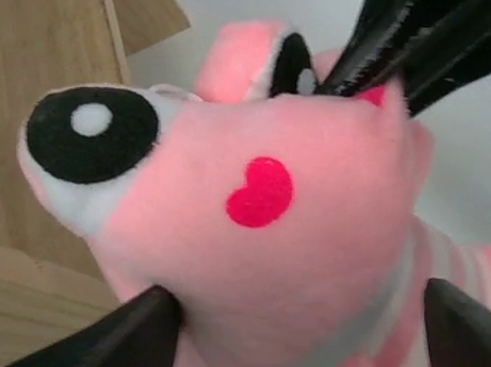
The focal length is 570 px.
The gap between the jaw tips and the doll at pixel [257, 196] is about 34 mm.
